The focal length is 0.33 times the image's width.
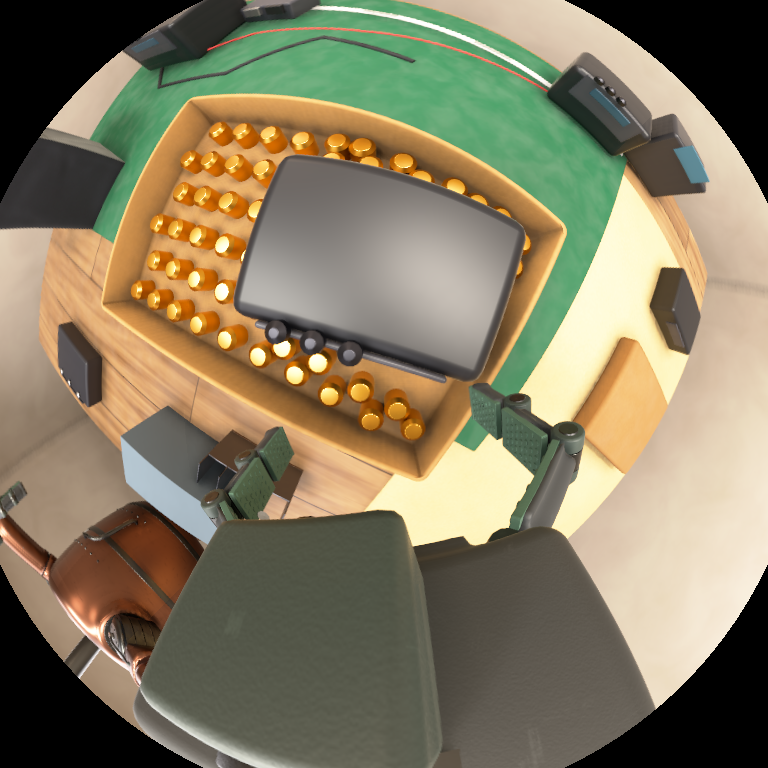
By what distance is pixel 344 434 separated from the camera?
29.4 cm

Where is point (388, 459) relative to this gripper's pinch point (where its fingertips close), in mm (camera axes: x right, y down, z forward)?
(8, 63, 121)

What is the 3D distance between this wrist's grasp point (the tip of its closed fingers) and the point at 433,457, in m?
0.139

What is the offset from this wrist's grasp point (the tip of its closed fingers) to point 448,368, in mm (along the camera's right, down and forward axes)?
(52, -37, 22)

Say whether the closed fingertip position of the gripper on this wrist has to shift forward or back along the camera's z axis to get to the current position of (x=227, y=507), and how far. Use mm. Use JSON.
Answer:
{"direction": "back", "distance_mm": 79}

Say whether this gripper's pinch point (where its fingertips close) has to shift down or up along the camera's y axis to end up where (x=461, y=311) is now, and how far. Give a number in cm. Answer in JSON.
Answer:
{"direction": "up", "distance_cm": 7.9}

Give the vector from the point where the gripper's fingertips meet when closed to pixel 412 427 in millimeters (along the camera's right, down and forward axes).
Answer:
(38, 28, 141)

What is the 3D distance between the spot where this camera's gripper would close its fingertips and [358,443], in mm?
132

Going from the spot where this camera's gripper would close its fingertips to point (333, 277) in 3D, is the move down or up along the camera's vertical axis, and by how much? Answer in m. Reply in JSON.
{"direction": "up", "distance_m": 0.102}

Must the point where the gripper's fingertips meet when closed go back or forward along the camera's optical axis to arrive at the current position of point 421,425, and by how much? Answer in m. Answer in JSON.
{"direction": "forward", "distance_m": 0.143}

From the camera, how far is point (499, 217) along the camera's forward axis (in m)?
0.156

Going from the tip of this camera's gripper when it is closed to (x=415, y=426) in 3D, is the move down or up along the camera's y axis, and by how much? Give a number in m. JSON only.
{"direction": "down", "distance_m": 0.027}

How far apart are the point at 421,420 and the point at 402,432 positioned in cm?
2.8

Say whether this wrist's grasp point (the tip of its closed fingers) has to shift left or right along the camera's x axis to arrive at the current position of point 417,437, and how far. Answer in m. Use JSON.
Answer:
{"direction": "right", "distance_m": 0.045}

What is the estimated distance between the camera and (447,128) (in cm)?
22.5

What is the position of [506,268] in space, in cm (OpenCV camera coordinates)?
(9.4, -8.9, 16.8)

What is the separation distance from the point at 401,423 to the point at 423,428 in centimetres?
2.9

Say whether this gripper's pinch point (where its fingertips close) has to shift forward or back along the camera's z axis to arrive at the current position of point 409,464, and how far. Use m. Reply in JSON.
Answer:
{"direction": "forward", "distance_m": 0.133}

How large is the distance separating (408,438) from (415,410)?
0.042 m

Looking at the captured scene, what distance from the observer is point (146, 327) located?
0.788ft
